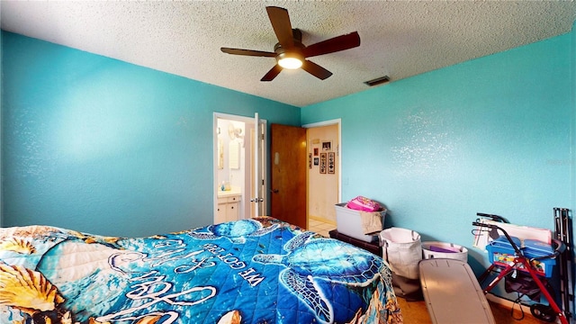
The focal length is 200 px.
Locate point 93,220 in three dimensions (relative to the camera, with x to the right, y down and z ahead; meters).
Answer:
(-1.87, 0.56, 1.95)

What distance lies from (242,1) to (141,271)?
1.75 m

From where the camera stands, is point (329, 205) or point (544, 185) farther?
point (329, 205)

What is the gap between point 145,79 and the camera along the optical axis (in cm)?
224

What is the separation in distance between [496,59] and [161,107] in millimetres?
3520

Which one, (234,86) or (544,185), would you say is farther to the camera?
(234,86)

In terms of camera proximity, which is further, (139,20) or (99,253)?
(139,20)

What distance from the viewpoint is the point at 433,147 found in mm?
2361

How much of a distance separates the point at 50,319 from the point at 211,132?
2221 millimetres

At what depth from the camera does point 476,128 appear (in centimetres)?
209

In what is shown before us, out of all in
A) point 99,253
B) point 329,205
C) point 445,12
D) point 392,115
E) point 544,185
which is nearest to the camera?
point 99,253

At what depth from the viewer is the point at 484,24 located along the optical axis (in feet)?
5.15

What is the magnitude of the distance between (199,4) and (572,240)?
3.35 metres

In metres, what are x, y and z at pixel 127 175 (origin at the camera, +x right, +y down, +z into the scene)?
(-1.69, 0.14, 2.13)

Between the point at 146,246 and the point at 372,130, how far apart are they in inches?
112

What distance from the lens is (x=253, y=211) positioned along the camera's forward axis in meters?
3.16

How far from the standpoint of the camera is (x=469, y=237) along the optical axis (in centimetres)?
212

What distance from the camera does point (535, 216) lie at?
1800 mm

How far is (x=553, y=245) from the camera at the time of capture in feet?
5.41

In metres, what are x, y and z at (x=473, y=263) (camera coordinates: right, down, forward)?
(1.94, 1.06, 2.12)

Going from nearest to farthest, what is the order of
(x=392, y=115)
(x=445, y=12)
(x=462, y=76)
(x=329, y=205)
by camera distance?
(x=445, y=12) < (x=462, y=76) < (x=392, y=115) < (x=329, y=205)

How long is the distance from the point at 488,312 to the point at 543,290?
1.56 feet

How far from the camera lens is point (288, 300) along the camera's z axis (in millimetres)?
914
